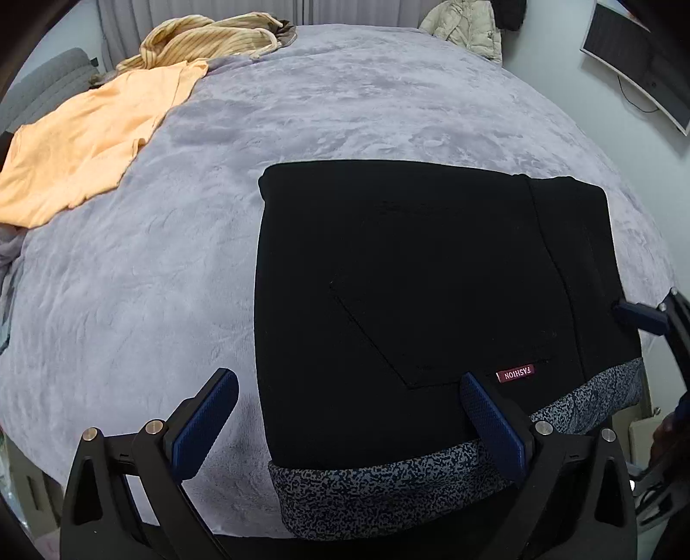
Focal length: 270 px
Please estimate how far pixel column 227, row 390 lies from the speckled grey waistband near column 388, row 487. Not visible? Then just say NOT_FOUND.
~7.5 cm
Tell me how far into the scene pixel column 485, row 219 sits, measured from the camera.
~13.7 cm
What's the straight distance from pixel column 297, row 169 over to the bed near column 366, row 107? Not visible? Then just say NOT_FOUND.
~22.9 cm
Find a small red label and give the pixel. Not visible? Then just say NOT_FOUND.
column 515, row 374
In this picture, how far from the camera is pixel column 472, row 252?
~12.8 cm
